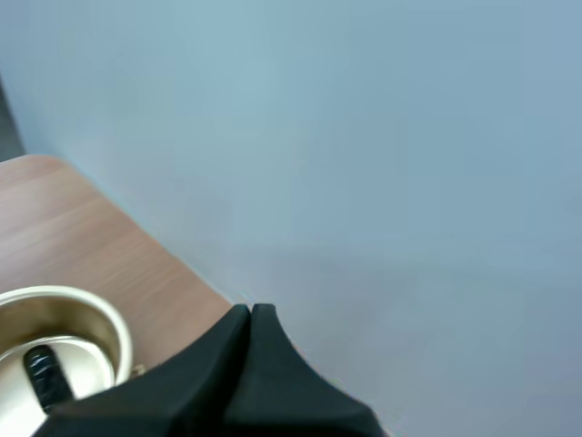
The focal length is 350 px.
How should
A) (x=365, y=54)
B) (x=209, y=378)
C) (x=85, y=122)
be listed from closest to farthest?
(x=209, y=378), (x=365, y=54), (x=85, y=122)

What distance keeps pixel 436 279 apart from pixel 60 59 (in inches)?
19.29

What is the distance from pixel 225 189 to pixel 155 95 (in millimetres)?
117

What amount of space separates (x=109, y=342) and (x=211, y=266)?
14.4 cm

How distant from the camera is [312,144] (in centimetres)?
26.5

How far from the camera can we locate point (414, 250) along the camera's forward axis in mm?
258

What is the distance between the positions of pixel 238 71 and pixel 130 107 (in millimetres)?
180

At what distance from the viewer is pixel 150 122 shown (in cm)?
37.8

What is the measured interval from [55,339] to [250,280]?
0.215m

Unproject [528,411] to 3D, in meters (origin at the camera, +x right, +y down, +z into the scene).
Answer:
(0.180, 0.145, 0.267)

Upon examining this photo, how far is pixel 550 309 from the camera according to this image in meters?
0.220

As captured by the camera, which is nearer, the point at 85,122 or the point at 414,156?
the point at 414,156

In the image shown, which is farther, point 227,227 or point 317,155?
point 227,227

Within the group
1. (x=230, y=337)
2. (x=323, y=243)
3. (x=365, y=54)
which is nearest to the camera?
(x=230, y=337)

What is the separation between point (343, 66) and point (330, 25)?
2.5 cm

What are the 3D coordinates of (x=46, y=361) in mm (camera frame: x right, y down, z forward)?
(-240, 136, 340)

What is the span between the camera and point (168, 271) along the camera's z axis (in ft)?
1.553

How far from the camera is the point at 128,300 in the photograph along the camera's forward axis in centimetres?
43.2

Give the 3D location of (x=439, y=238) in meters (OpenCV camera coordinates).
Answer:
(0.101, 0.012, 0.241)

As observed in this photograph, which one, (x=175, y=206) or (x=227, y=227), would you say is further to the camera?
(x=175, y=206)

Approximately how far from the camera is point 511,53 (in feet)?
0.563

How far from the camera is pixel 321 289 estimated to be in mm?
345

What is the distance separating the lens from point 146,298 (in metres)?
0.440
